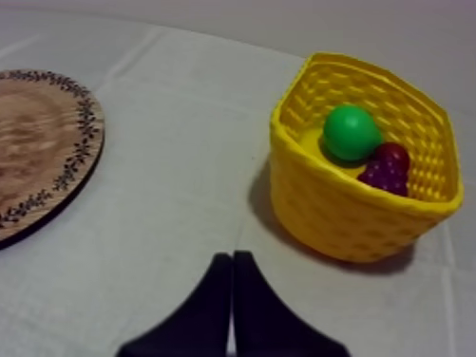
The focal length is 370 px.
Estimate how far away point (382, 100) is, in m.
0.427
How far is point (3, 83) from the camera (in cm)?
41.7
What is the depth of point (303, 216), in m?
0.309
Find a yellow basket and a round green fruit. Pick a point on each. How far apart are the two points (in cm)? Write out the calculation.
Yellow basket: pixel (357, 222), depth ≈ 27.8 cm
Round green fruit: pixel (352, 138), depth ≈ 40.7 cm
Difference in the image plane ≈ 8.8 cm
Depth difference = 40.7 - 27.8 = 12.9 cm
Straight-line distance = √(difference in the image plane² + depth difference²) = √(8.8² + 12.9²) = 15.6 cm
